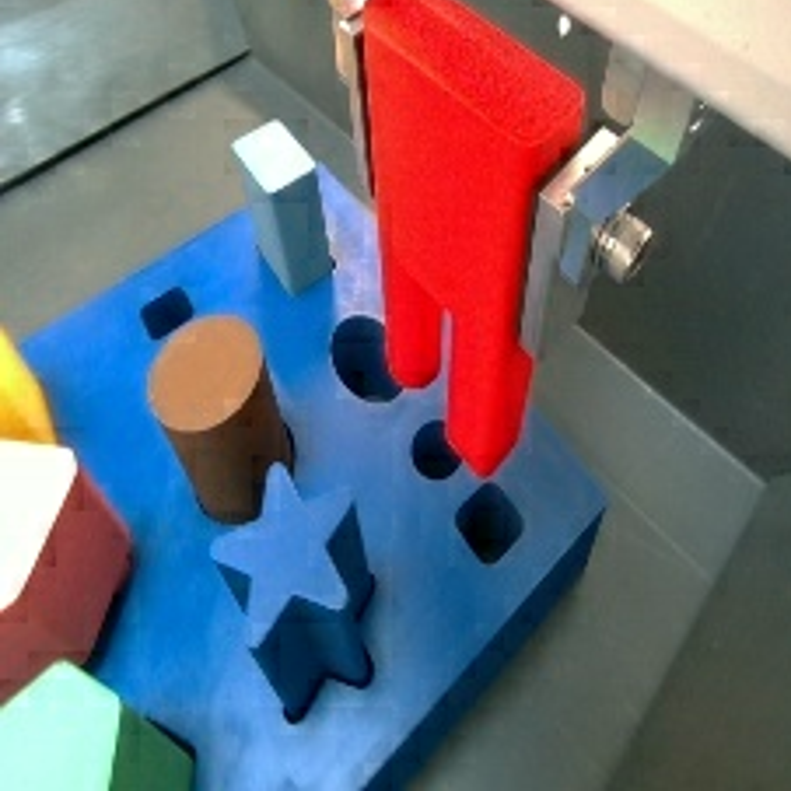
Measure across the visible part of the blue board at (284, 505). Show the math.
Physical size ≈ 23.4 cm
Opposite edges: (104, 294), (461, 712)
Apparent size = √((461 - 104)² + (712 - 294)²) = 550 px
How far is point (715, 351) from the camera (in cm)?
27.9
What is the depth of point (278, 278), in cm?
28.8
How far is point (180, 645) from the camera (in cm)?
19.6
